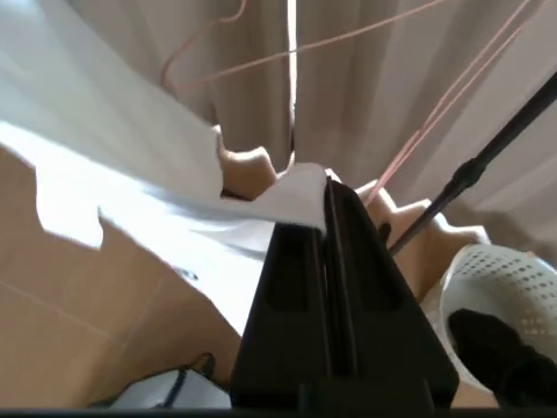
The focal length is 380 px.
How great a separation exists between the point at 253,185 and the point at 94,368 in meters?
0.818

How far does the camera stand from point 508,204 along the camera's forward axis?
105.9cm

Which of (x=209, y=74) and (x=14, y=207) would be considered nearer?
(x=209, y=74)

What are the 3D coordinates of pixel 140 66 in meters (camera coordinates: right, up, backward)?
(-0.434, 0.450, -1.204)

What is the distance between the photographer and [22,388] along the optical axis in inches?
47.45

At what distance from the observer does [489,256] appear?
3.448 ft

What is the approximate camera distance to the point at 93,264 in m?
1.351

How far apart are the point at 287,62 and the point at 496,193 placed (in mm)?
680

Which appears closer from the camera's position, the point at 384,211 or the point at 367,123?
the point at 367,123

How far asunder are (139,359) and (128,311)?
162mm

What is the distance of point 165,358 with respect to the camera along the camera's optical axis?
1234 millimetres

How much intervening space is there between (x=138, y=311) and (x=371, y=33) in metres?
1.108

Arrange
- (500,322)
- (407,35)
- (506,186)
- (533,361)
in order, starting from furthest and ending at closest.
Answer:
(500,322) → (506,186) → (533,361) → (407,35)

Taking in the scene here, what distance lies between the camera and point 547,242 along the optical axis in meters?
1.127

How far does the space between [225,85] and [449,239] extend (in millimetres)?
949

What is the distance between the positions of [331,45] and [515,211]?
735 millimetres

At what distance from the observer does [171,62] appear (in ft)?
3.562

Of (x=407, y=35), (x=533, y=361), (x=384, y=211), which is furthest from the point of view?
(x=384, y=211)

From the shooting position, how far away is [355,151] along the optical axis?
3.741 ft

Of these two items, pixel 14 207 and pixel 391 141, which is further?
pixel 14 207

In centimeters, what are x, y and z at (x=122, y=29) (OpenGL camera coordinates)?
(-44.7, 51.5, -109.1)

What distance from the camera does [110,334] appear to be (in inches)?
49.68

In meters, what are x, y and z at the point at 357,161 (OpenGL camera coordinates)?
(0.252, 0.147, -1.183)
